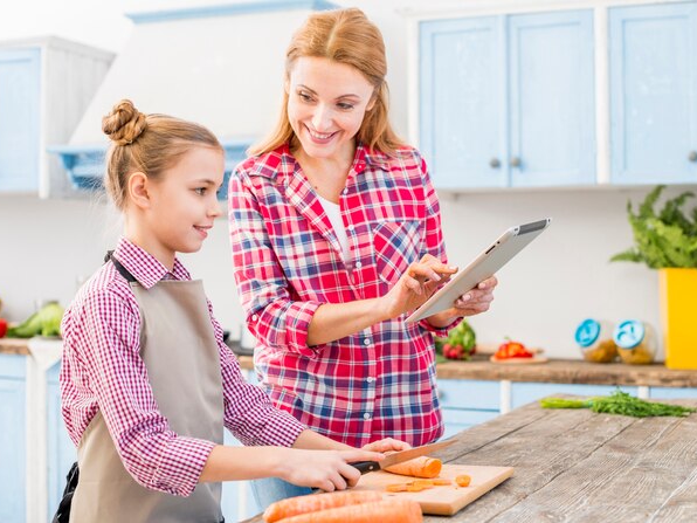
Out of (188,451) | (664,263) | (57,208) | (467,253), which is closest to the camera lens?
(188,451)

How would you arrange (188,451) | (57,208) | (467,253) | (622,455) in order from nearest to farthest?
(188,451) → (622,455) → (467,253) → (57,208)

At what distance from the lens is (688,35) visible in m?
3.73

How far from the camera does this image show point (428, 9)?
13.3 feet

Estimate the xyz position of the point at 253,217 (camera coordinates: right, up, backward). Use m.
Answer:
(-0.19, 0.09, -2.04)

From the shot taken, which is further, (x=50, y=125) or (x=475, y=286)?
(x=50, y=125)

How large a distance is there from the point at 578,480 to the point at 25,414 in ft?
11.4

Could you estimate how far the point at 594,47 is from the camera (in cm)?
384

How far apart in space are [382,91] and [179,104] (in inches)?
100.0

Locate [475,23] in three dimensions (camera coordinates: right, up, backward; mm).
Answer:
(486, 910, -4009)

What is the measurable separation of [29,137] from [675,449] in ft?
12.1

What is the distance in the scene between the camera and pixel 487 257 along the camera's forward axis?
170 centimetres

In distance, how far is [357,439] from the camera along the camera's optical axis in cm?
202

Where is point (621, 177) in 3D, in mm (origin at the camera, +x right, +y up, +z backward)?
(998, 308, -3818)

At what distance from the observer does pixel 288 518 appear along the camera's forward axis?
1.31 meters

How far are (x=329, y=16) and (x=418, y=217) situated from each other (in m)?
0.44

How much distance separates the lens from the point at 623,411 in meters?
2.30

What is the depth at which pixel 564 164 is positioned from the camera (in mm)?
3891

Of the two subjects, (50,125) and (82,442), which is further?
(50,125)

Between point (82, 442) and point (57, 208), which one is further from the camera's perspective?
point (57, 208)

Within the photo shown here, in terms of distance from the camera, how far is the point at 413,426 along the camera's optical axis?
207 centimetres

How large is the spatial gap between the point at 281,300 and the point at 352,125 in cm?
36

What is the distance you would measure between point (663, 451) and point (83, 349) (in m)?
1.03
